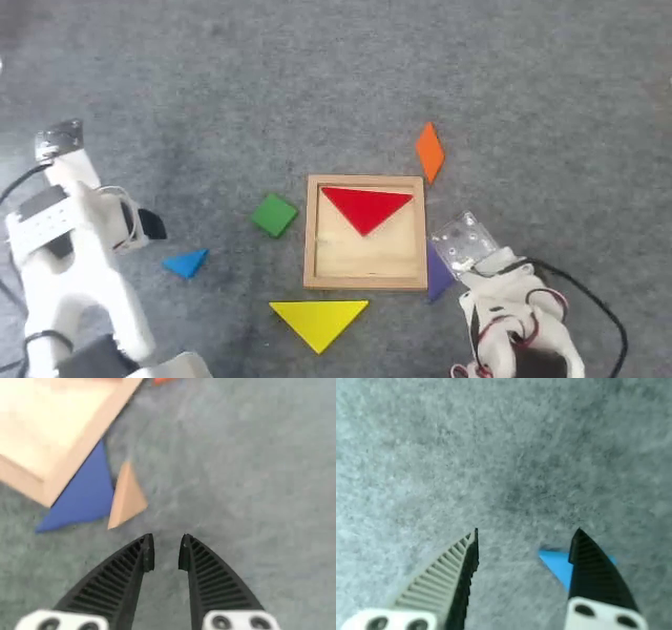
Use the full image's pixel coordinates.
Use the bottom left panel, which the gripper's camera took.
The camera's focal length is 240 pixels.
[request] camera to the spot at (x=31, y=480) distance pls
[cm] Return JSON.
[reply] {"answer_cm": 14.3}
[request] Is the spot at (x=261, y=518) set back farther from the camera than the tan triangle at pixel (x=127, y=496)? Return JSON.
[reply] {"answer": true}
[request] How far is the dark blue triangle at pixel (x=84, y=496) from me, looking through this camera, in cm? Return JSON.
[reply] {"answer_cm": 15.4}
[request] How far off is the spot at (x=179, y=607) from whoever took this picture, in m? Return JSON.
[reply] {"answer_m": 0.182}
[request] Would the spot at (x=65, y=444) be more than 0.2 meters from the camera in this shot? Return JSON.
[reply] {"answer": false}
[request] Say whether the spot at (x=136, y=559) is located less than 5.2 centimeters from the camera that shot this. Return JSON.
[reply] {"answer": false}
